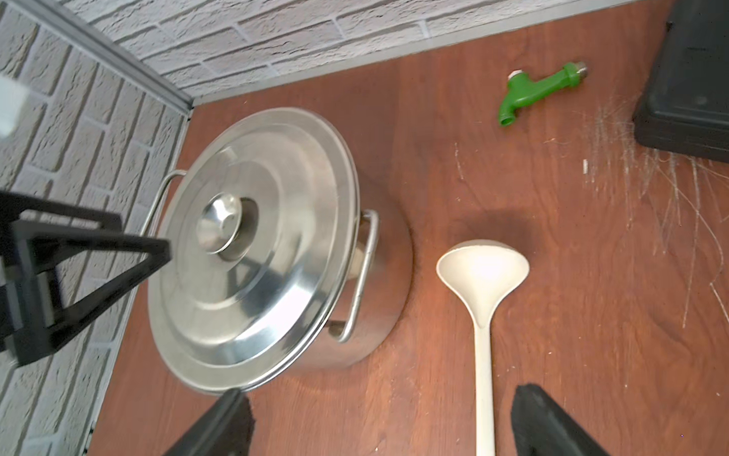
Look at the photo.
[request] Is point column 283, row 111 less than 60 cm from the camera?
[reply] yes
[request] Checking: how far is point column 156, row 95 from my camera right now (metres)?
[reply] 0.787 m.
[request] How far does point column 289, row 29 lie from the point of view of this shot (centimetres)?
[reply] 58.0 cm.
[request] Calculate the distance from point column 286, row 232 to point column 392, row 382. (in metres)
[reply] Roughly 0.218 m.
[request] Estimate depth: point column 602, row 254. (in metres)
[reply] Looks like 0.335 m.
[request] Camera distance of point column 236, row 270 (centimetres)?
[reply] I'd estimate 32.0 cm.
